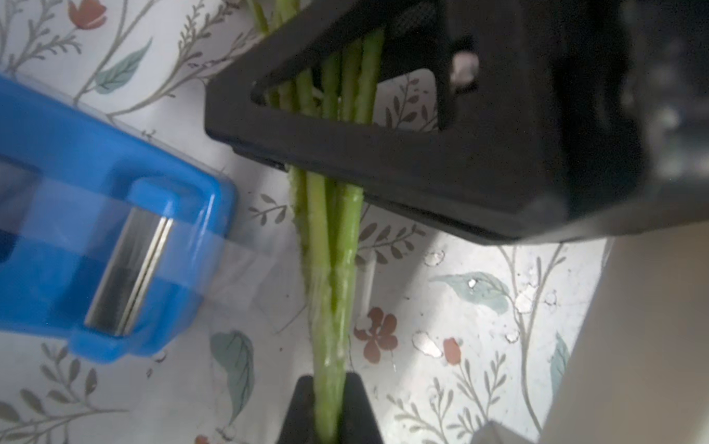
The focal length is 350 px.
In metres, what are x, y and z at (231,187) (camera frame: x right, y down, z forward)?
(-0.039, -0.010, 0.107)

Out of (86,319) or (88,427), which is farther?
(88,427)

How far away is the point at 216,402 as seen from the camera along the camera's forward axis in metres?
0.117

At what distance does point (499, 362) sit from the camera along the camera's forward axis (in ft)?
0.448

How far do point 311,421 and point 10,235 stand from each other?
0.084m

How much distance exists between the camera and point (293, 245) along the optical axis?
0.121 metres

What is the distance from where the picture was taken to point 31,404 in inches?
4.20

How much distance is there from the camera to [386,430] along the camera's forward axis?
13.0 centimetres

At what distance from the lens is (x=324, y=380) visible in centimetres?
7.9

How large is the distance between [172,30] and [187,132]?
1.29 inches

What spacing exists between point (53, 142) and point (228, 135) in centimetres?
4.4

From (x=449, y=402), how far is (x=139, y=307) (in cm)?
10.8

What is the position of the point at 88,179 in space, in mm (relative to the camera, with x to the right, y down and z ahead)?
(-68, -10, 86)

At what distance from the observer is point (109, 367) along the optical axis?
110mm

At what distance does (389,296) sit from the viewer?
0.127 m

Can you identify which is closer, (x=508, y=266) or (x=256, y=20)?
(x=256, y=20)
